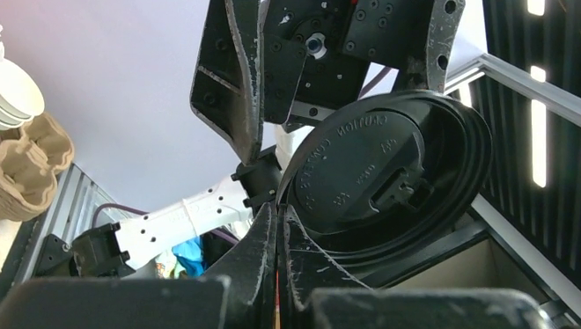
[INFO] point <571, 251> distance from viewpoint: 370.9 cm
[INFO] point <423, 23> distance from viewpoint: 22.5 cm
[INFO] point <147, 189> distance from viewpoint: 88.4 cm
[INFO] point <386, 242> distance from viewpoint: 18.8 cm
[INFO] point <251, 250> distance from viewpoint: 9.5 cm
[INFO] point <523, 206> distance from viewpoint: 411.8 cm
